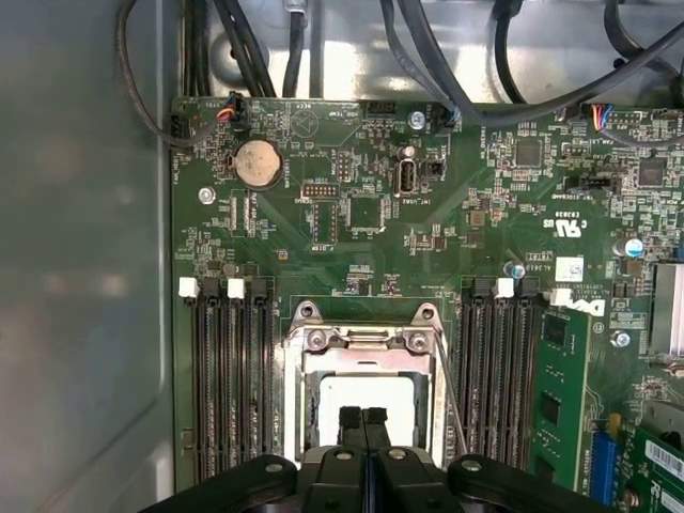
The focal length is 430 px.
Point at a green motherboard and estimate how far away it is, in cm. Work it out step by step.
Location: (371, 211)
Opposite edges: (178, 291), (652, 308)
Apparent size = √((652 - 178)² + (308 - 291)²) = 474 px
True size ≈ 21.7 cm
Distance from the camera = focal length × true size / apparent size = 430 × 21.7 / 474 = 19.7 cm
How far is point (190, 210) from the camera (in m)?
0.193
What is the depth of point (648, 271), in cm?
19.7
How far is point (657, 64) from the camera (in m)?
0.184
